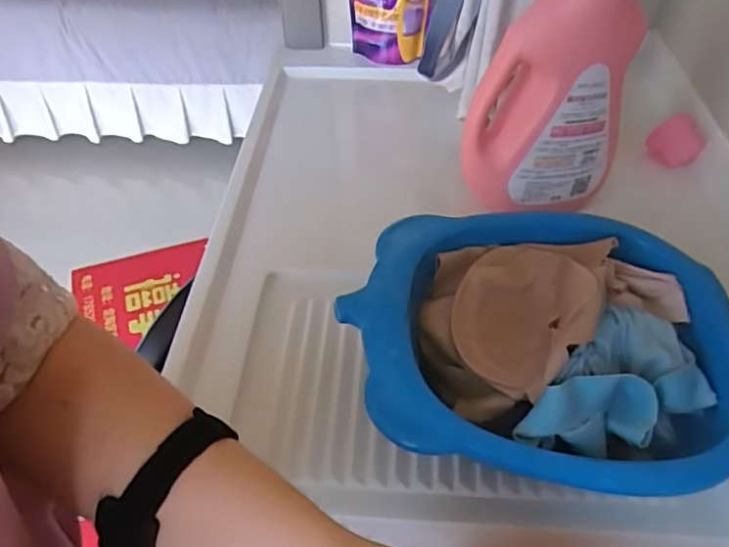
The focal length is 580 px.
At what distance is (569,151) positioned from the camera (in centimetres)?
59.5

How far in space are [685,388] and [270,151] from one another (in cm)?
75.1

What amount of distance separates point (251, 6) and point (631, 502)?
171.1cm

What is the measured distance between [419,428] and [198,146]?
6.294ft

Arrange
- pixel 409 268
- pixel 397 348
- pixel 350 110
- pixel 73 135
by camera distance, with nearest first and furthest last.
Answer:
1. pixel 397 348
2. pixel 409 268
3. pixel 350 110
4. pixel 73 135

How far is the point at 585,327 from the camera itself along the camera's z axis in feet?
1.325

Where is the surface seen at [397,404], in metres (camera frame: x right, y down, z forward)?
(0.024, 0.092, 0.401)

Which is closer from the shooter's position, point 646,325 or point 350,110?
point 646,325

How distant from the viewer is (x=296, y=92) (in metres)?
0.902

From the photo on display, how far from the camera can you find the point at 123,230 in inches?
91.47

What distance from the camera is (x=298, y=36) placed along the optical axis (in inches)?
36.12

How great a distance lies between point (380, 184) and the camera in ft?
3.034

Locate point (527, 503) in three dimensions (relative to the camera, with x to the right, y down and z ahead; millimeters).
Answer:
(132, 185, 450)

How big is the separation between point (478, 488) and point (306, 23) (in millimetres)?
737

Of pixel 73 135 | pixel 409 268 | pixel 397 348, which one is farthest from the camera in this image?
pixel 73 135

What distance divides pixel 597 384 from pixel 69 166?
221.6 cm

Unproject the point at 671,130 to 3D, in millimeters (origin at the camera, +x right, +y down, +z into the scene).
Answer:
(397, -184, 728)

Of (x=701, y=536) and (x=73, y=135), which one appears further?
(x=73, y=135)

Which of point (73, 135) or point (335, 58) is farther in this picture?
point (73, 135)

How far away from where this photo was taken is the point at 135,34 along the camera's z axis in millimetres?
1862

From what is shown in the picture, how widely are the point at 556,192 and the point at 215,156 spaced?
5.550ft

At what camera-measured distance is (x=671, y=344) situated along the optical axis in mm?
452

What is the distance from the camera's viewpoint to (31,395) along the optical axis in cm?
30.0
